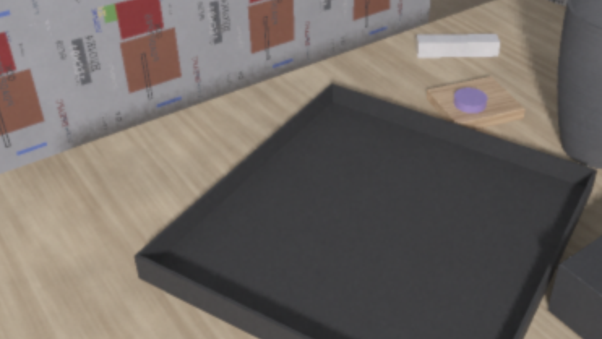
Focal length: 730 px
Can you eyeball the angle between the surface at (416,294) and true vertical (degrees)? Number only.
90
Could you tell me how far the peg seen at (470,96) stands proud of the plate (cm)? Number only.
0.6
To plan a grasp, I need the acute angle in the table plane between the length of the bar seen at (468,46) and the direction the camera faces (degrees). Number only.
89
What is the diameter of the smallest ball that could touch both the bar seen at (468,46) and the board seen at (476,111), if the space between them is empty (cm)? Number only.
4.9
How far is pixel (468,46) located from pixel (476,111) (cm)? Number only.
10.3
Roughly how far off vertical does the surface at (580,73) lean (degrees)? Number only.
5
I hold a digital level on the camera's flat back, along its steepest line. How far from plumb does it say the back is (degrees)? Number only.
39
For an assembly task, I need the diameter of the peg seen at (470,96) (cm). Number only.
2.6
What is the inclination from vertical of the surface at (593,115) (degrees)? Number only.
9
